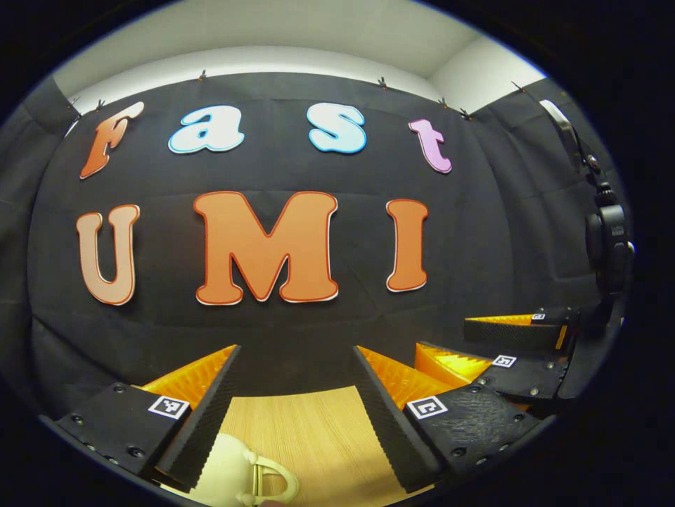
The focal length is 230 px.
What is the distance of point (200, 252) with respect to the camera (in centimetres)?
53.3

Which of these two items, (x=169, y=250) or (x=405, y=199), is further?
(x=405, y=199)

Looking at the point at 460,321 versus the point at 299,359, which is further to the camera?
the point at 460,321

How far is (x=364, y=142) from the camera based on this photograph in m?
0.674

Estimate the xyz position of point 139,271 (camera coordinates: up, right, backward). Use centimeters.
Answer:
(-5.9, -57.6, -47.1)

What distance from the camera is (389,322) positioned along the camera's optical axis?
69.5 cm

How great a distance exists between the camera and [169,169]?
509 millimetres

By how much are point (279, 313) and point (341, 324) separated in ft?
0.621

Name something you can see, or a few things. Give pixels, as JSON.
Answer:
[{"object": "wooden counter", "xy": [310, 436]}]

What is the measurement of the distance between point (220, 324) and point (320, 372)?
0.355 meters

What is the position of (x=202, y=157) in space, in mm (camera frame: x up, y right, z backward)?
(345, -400, -542)

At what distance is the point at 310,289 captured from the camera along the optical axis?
61.1 centimetres

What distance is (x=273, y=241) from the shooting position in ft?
1.940

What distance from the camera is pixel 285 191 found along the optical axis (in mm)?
608

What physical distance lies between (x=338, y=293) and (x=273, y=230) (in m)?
0.276

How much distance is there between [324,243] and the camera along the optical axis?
2.059 ft

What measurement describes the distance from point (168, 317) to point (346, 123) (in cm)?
91.9
